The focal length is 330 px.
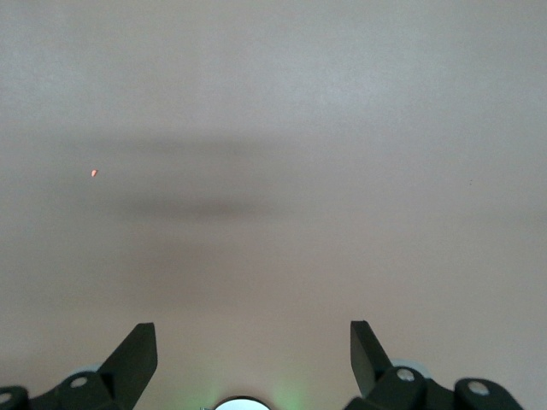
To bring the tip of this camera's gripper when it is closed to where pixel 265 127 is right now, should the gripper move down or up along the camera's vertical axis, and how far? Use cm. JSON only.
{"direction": "up", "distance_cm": 19.1}

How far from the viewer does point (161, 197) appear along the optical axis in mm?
588

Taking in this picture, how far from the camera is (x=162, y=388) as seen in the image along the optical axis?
710 millimetres

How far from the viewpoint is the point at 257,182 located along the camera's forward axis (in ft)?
1.90

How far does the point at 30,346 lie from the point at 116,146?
1.561 feet

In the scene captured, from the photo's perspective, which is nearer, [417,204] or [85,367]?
[417,204]

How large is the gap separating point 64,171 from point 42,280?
0.23m

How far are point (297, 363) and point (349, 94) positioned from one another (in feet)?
1.76

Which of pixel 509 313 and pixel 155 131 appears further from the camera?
pixel 509 313

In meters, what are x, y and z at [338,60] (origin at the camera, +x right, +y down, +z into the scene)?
(0.099, -0.231, 0.520)

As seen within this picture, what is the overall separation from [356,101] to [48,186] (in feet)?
1.82

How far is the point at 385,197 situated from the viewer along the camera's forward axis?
0.58 metres

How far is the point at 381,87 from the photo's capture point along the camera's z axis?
53.2 cm

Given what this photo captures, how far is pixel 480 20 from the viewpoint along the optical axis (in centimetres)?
50.2

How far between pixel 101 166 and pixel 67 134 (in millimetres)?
74

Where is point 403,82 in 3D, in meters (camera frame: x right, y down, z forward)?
(0.206, -0.200, 0.529)

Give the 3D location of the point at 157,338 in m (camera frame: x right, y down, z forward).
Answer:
(-0.241, 0.270, 0.671)

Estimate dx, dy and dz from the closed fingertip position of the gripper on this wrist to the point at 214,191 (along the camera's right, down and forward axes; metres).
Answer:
(-0.098, -0.085, 0.420)

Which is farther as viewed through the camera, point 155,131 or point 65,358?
point 65,358

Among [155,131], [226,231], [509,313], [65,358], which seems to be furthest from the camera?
[65,358]

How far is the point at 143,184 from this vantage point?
582mm

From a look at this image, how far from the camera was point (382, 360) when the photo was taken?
0.12 metres

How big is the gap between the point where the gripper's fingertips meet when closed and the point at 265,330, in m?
0.54

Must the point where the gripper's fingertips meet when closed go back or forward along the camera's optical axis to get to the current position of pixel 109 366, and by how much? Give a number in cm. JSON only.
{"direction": "back", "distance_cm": 4.9}

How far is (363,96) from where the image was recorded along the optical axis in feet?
1.76

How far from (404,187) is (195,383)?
58.9cm

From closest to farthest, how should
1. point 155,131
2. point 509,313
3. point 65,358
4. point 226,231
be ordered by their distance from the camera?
1. point 155,131
2. point 226,231
3. point 509,313
4. point 65,358
